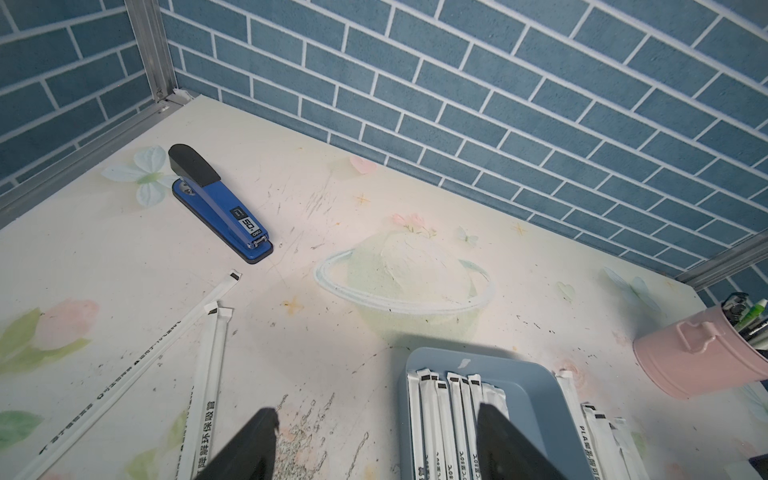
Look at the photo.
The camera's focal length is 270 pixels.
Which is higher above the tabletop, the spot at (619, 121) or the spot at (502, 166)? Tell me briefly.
Of the spot at (619, 121) and the spot at (502, 166), the spot at (619, 121) is higher.
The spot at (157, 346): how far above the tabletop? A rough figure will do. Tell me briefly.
Relative to the tabletop, the height of the spot at (157, 346) is 0 cm.
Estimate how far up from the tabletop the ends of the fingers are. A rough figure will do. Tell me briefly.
The tool tip's height over the tabletop is 18 cm.
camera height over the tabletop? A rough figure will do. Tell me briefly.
The camera is 28 cm above the tabletop.
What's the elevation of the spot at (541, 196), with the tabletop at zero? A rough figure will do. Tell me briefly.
Relative to the tabletop, the height of the spot at (541, 196) is 4 cm.
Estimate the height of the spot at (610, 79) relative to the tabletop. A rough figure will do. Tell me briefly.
Relative to the tabletop, the height of the spot at (610, 79) is 24 cm.
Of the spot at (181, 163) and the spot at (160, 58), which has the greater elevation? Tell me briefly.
Of the spot at (181, 163) and the spot at (160, 58), the spot at (181, 163) is higher.
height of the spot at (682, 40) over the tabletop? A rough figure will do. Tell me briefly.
Relative to the tabletop, the height of the spot at (682, 40) is 30 cm.
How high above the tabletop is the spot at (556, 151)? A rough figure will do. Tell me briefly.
Relative to the tabletop, the height of the spot at (556, 151) is 13 cm.
